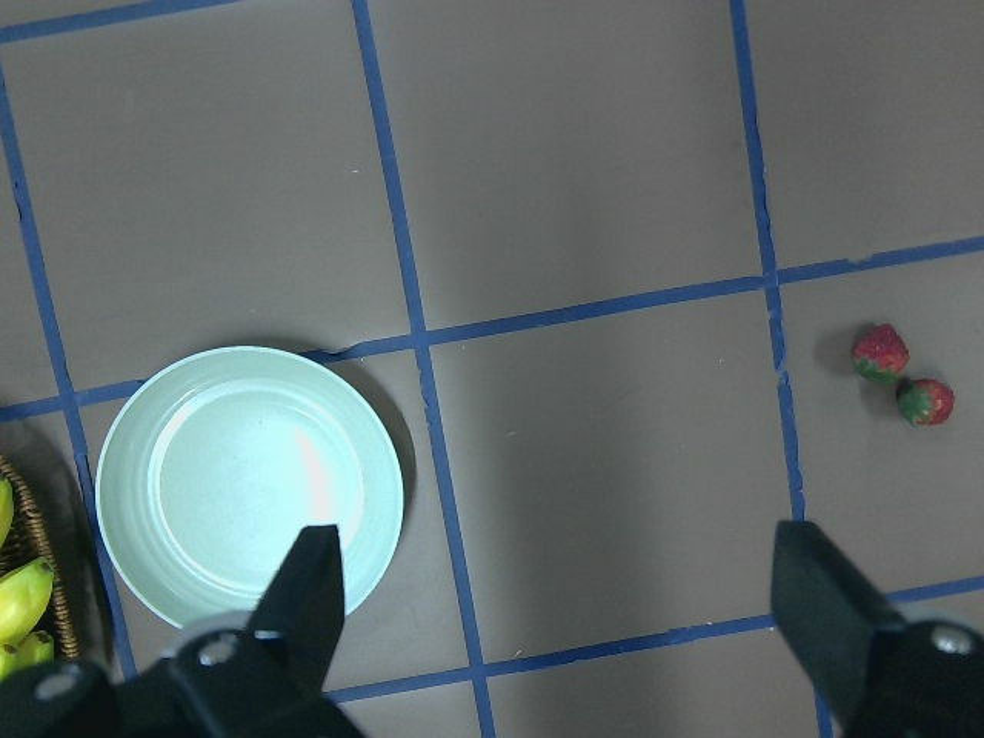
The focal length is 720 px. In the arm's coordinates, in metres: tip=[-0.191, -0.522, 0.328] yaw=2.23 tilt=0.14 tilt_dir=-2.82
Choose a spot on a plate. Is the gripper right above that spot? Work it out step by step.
Plate: pixel (249, 485)
Where the gripper would land: (511, 390)
Gap right in the image ≈ -0.171 m
Gap up in the image ≈ -0.057 m
Image right, in the arm's axes = (cos(yaw), sin(yaw)) = (cos(2.23), sin(2.23)) = (-0.612, 0.790)
Image up, in the arm's axes = (-sin(yaw), cos(yaw)) = (-0.790, -0.612)
Move = gap right * image right + gap up * image up = -0.171 * (-0.612, 0.790) + (-0.057) * (-0.790, -0.612) = (0.150, -0.100) m
New position = tip + move = (-0.191, -0.522) + (0.150, -0.100) = (-0.041, -0.622) m
Distance to move = sqrt(0.150^2 + (-0.100)^2) = 0.180 m
Lined up (within 0.02 m)? 0.180 >= 0.02, so no
